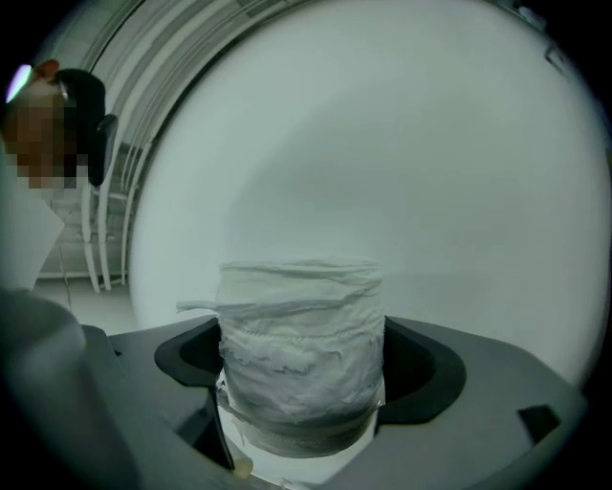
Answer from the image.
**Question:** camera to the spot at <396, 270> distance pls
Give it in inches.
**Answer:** Roughly 5.1in.

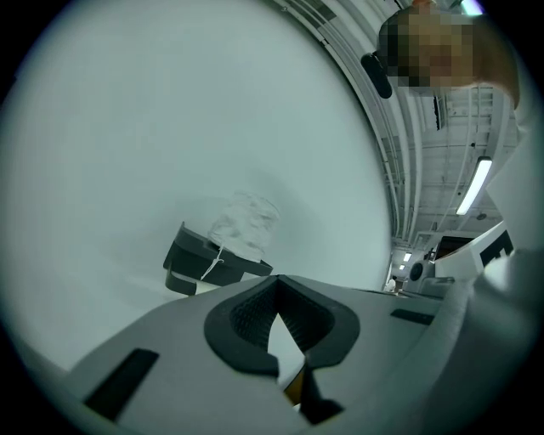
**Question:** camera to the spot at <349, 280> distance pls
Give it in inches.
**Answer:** Roughly 27.0in.

